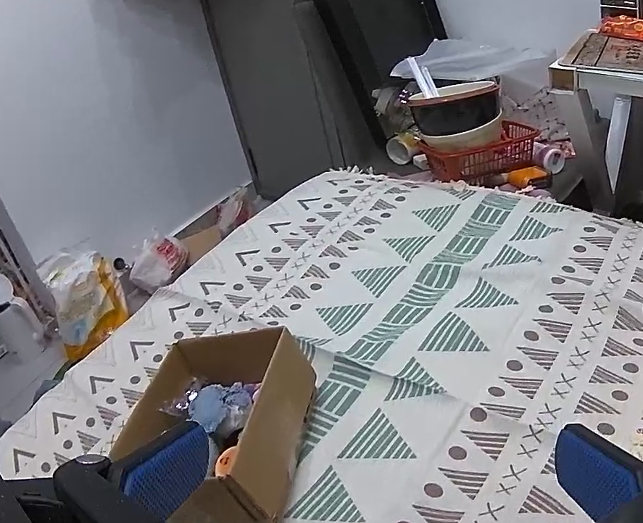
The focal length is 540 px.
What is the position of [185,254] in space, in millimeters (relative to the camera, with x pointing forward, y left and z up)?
(1785, 459, 28)

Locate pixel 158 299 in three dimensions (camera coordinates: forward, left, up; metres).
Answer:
(0.854, 0.266, -0.058)

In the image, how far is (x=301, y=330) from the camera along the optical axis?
27.71 inches

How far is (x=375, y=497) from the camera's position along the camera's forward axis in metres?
0.461

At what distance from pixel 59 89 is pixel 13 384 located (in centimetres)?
93.3

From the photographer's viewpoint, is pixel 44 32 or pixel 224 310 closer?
pixel 224 310

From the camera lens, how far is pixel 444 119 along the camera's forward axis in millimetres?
872

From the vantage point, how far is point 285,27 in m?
1.585

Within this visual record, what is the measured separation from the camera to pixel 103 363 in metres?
0.755

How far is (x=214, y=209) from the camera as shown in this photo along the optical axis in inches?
78.01

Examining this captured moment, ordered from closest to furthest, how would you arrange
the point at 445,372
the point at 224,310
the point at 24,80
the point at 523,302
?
the point at 445,372 < the point at 523,302 < the point at 224,310 < the point at 24,80

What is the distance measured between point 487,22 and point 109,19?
1144 mm

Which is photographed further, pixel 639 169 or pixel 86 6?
pixel 86 6

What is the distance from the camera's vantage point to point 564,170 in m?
0.902

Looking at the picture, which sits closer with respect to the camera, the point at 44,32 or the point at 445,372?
the point at 445,372

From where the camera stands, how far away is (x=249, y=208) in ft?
6.472

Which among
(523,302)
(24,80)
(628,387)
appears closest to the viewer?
(628,387)

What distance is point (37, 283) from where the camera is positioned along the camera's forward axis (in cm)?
152.6

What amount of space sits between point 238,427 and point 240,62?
5.113ft

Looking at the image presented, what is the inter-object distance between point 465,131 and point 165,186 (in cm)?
124.9

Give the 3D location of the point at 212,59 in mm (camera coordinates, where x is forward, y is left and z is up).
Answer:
(1853, 406, 735)

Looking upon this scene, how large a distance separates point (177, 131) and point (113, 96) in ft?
0.933

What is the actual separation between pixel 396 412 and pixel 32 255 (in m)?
1.387
